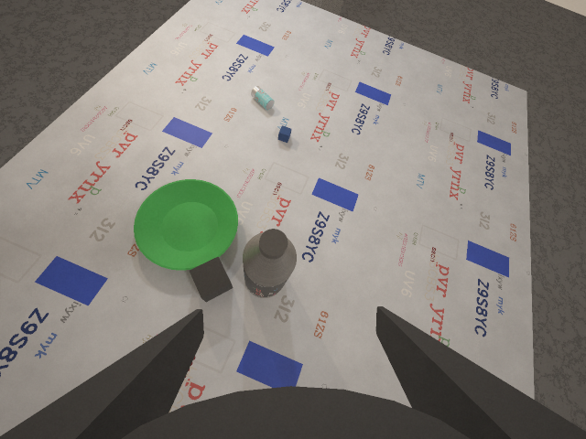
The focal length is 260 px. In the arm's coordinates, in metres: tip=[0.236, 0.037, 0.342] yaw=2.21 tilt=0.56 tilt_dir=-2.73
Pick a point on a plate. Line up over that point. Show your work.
Plate: pixel (185, 224)
Where the gripper would land: (263, 331)
Error right in the picture ≈ -0.139 m
Error up in the picture ≈ 0.172 m
Picture right, in the arm's axes = (cos(yaw), sin(yaw)) = (cos(2.21), sin(2.21)) = (-0.597, 0.803)
Picture up, in the arm's axes = (-sin(yaw), cos(yaw)) = (-0.803, -0.597)
Move = error right × picture right + error up × picture up = -0.139 × (-0.597, 0.803) + 0.172 × (-0.803, -0.597) = (-0.055, -0.214) m
Goal = tip + move = (0.236, 0.037) + (-0.055, -0.214) = (0.181, -0.177) m
Length of the move = √((-0.055)² + (-0.214)²) = 0.221 m
Lined up already (within 0.02 m)? 0.221 ≥ 0.02, so no
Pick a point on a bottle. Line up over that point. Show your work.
Bottle: pixel (268, 266)
Where the gripper would land: (263, 331)
Error right in the picture ≈ -0.003 m
Error up in the picture ≈ 0.065 m
Picture right, in the arm's axes = (cos(yaw), sin(yaw)) = (cos(2.21), sin(2.21)) = (-0.597, 0.803)
Picture up, in the arm's axes = (-sin(yaw), cos(yaw)) = (-0.803, -0.597)
Move = error right × picture right + error up × picture up = -0.003 × (-0.597, 0.803) + 0.065 × (-0.803, -0.597) = (-0.050, -0.041) m
Goal = tip + move = (0.236, 0.037) + (-0.050, -0.041) = (0.186, -0.004) m
Length of the move = √((-0.050)² + (-0.041)²) = 0.065 m
Lined up already (within 0.02 m)? 0.065 ≥ 0.02, so no
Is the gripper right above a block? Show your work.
Block: pixel (211, 279)
Where the gripper would land: (263, 331)
Error right in the picture ≈ -0.080 m
Error up in the picture ≈ 0.070 m
Picture right, in the arm's axes = (cos(yaw), sin(yaw)) = (cos(2.21), sin(2.21)) = (-0.597, 0.803)
Picture up, in the arm's axes = (-sin(yaw), cos(yaw)) = (-0.803, -0.597)
Move = error right × picture right + error up × picture up = -0.080 × (-0.597, 0.803) + 0.070 × (-0.803, -0.597) = (-0.008, -0.106) m
Goal = tip + move = (0.236, 0.037) + (-0.008, -0.106) = (0.228, -0.069) m
Length of the move = √((-0.008)² + (-0.106)²) = 0.106 m
Lined up (within 0.02 m)? 0.106 ≥ 0.02, so no
